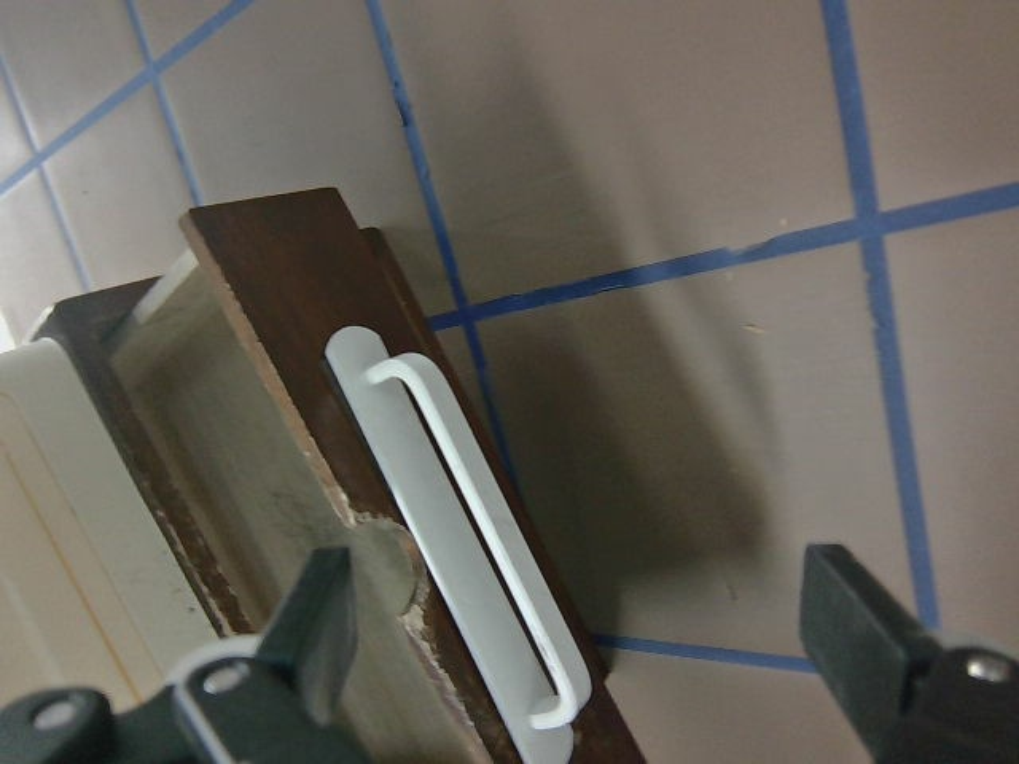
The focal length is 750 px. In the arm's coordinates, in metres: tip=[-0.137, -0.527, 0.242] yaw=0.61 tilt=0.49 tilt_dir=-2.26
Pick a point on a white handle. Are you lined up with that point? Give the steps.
White handle: pixel (370, 374)
Going straight down, the gripper lands at: (783, 313)
Gap right in the image ≈ -0.134 m
Gap up in the image ≈ -0.007 m
Image right, in the arm's axes = (cos(yaw), sin(yaw)) = (cos(0.61), sin(0.61)) = (0.820, 0.573)
Image up, in the arm's axes = (-sin(yaw), cos(yaw)) = (-0.573, 0.820)
Move = gap right × image right + gap up × image up = -0.134 × (0.820, 0.573) + (-0.007) × (-0.573, 0.820) = (-0.106, -0.083) m
Target = tip + move = (-0.137, -0.527) + (-0.106, -0.083) = (-0.243, -0.610) m
Distance to move = √((-0.106)² + (-0.083)²) = 0.135 m
Lined up (within 0.02 m)? 0.135 ≥ 0.02, so no
